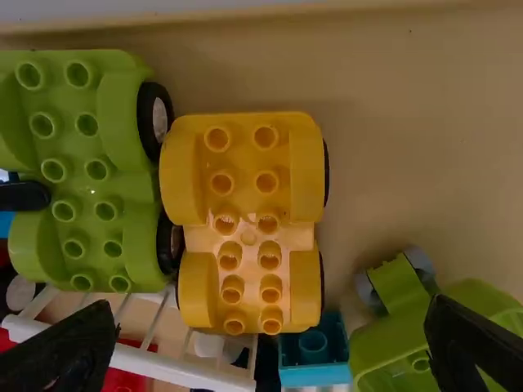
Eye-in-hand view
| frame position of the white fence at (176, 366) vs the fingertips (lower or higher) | lower |
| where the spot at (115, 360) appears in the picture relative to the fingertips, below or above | below |
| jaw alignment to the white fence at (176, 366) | left by 3.7 centimeters; down by 4.1 centimeters |
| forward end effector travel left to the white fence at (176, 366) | 1.2 centimeters |
